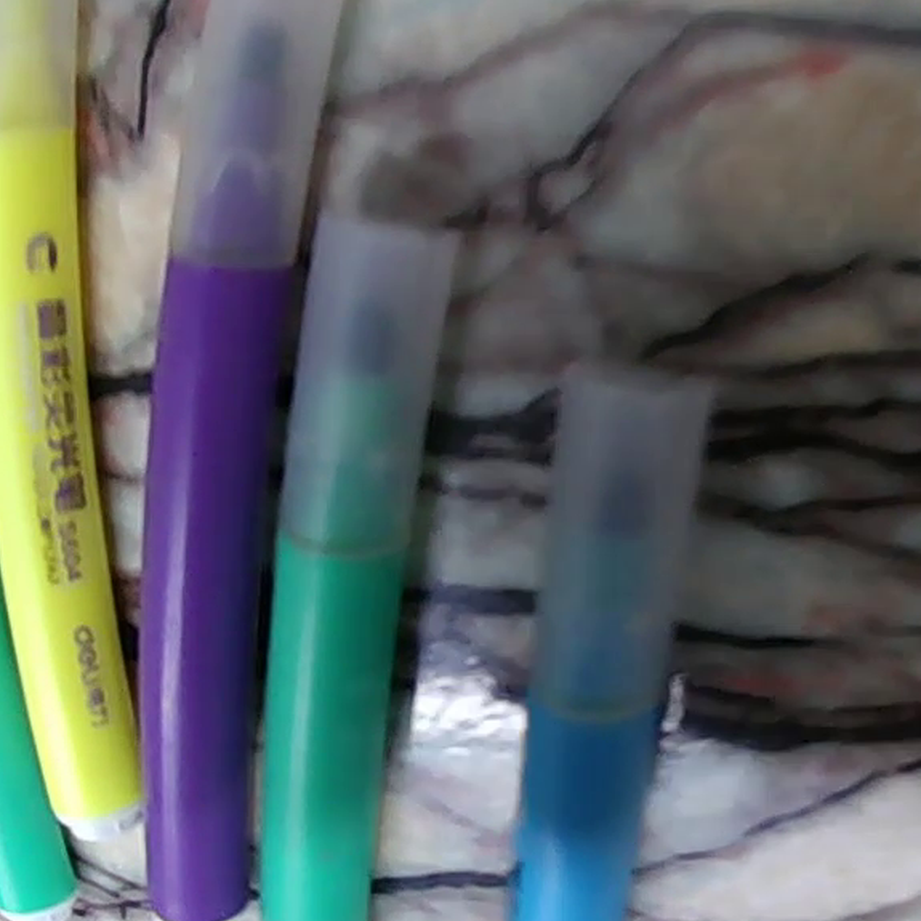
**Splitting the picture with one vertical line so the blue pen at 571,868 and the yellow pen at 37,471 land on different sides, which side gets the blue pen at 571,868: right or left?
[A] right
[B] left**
[A] right

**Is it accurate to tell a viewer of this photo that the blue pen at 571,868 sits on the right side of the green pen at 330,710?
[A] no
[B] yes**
[B] yes

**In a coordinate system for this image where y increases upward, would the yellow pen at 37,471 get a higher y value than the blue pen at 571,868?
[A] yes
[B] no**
[A] yes

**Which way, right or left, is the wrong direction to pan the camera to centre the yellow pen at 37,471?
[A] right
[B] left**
[A] right

